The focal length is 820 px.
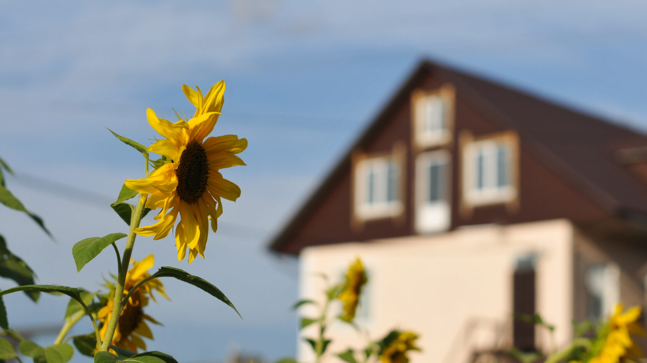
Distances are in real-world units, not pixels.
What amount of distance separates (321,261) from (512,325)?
5.35 metres

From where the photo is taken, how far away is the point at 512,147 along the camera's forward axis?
17.3 m

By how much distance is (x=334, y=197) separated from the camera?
2050cm

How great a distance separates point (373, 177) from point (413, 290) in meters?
2.98

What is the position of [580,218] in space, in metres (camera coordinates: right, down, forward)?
(4.96, 0.71, 15.89)

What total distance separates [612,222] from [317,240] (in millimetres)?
7458

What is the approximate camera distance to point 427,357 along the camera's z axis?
17641 millimetres

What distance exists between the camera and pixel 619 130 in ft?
70.7

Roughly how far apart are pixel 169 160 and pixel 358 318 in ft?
60.6

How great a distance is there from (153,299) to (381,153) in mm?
18121

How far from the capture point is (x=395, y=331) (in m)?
2.57

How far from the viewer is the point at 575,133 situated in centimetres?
1923

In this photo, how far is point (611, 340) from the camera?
2674 millimetres

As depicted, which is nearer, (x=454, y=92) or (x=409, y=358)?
(x=409, y=358)

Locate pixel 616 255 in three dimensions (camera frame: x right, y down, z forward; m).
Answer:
(6.03, 1.51, 16.95)

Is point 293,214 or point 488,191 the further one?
point 293,214

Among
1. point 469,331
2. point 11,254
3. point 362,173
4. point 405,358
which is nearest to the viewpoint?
point 11,254

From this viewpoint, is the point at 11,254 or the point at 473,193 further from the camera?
the point at 473,193

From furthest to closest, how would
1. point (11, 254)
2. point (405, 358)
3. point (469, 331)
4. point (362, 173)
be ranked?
point (362, 173) → point (469, 331) → point (405, 358) → point (11, 254)

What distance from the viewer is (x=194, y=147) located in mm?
1266

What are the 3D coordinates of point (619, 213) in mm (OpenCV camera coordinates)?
(5481, 596, 15258)

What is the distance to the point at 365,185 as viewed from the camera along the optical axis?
1980cm

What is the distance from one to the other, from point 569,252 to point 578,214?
0.76 metres
